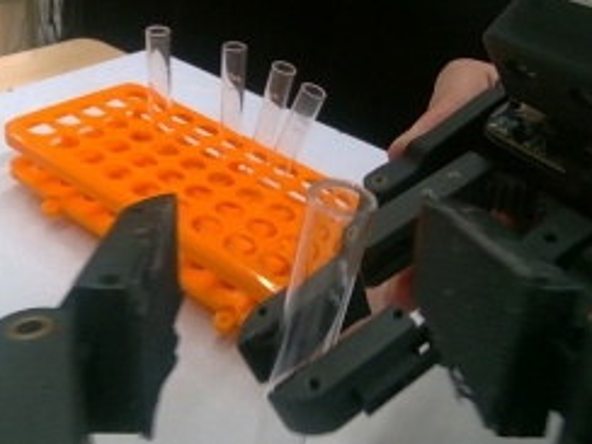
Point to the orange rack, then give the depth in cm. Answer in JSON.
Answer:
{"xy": [192, 166], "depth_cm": 34.0}

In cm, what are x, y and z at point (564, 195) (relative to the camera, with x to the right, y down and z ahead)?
(7.4, -0.7, 15.5)

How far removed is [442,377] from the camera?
31.0 cm

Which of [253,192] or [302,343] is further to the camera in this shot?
[253,192]

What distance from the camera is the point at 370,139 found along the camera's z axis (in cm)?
117.5

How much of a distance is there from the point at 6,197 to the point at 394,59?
896 mm

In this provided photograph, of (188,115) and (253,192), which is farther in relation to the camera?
(188,115)

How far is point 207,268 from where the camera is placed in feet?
0.906

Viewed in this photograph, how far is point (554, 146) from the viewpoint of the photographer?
0.154 m

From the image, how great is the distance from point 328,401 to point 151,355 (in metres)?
0.063

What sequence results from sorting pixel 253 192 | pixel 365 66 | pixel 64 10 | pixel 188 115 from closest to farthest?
pixel 253 192, pixel 188 115, pixel 365 66, pixel 64 10

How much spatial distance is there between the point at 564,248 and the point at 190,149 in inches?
10.03

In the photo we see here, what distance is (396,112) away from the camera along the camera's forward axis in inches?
44.14

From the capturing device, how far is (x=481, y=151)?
172 mm

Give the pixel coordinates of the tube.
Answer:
(326, 265)

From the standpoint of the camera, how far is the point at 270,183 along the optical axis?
0.344 meters

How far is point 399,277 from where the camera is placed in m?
0.177

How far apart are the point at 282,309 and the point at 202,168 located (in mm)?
205

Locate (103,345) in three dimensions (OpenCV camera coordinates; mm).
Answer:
(-27, 18, 72)
